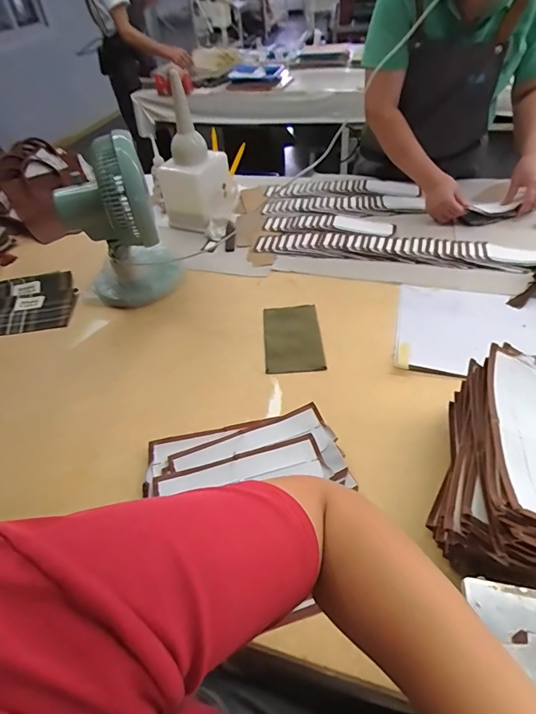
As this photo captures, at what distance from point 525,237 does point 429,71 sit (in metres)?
0.472

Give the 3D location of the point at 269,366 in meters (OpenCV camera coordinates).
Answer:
(0.003, 0.017, 0.733)

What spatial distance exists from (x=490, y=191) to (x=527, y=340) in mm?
626

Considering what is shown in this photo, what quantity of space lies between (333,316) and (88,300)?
57.6 centimetres

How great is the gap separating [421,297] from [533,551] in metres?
0.573

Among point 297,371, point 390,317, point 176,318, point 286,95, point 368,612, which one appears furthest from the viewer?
point 286,95

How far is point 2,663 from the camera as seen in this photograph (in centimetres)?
13.4

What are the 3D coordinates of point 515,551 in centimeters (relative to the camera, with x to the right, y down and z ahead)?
(22.2, 17.5, 35.9)

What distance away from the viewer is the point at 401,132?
1.039 m

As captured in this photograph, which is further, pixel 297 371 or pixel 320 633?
pixel 297 371

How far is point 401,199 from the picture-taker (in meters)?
1.156

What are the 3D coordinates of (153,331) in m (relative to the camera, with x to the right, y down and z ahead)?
(-0.259, -0.058, 0.901)

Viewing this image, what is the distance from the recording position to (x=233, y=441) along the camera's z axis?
0.592 metres

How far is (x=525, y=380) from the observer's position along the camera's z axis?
19.98 inches

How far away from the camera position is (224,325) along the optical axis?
2.870ft

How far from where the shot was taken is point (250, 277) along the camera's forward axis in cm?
94.9

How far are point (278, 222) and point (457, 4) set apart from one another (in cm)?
58.8

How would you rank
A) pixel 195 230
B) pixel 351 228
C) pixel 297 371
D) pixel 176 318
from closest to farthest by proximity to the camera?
pixel 297 371 → pixel 176 318 → pixel 351 228 → pixel 195 230

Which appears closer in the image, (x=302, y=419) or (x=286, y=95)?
(x=302, y=419)

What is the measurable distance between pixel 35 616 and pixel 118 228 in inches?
32.53

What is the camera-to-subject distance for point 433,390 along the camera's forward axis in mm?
665

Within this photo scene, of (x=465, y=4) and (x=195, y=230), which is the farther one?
(x=195, y=230)

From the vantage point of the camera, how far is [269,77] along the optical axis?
7.589 feet
